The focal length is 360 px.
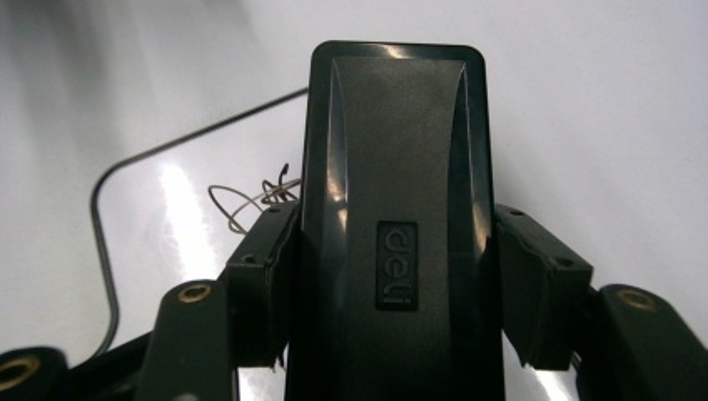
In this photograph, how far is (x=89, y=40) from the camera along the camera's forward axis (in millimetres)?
204

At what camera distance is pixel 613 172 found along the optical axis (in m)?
0.16

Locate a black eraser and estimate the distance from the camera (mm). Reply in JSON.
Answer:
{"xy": [393, 208], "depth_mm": 79}

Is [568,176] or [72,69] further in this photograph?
[72,69]

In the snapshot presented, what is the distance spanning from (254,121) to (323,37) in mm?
62

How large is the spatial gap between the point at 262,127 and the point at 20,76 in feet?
0.47

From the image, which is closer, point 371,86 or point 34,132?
point 371,86

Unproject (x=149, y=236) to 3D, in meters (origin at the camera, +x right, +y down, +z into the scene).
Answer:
(-0.091, 0.016, 0.162)

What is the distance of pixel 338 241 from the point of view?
0.08m

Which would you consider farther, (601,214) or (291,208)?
(601,214)

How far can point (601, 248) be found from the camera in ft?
0.51

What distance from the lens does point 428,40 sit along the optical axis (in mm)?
193

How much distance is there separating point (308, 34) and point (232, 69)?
0.147 ft

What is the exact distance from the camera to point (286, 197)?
16.4cm

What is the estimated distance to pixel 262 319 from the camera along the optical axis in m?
0.06

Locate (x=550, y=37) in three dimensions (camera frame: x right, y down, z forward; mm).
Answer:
(104, -86, 190)

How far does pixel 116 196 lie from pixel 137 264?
3.6 centimetres

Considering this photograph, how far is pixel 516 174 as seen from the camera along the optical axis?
166 millimetres
